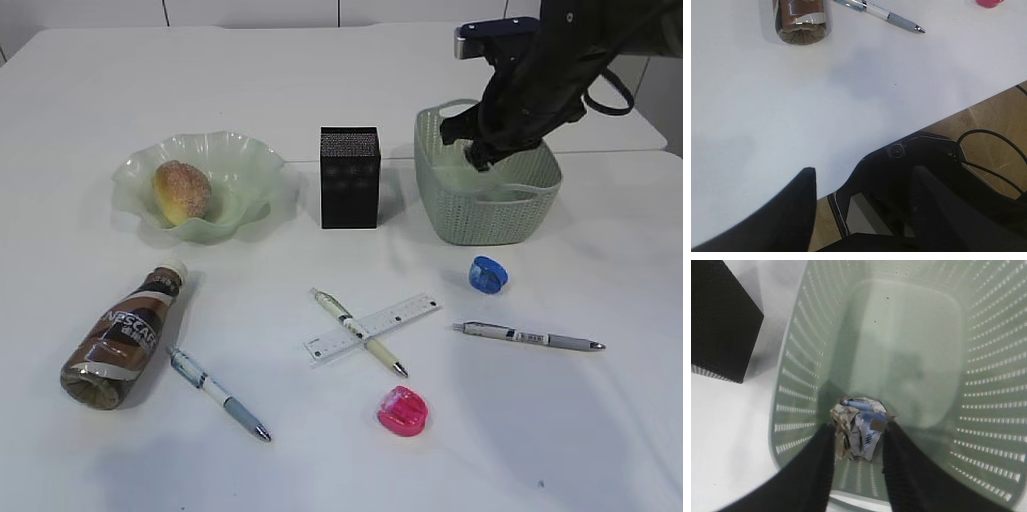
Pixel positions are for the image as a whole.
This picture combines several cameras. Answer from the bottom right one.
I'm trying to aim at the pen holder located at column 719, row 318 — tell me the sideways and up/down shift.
Left by 9.3 cm, up by 3.5 cm

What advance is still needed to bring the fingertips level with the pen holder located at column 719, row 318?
Around 8.3 cm

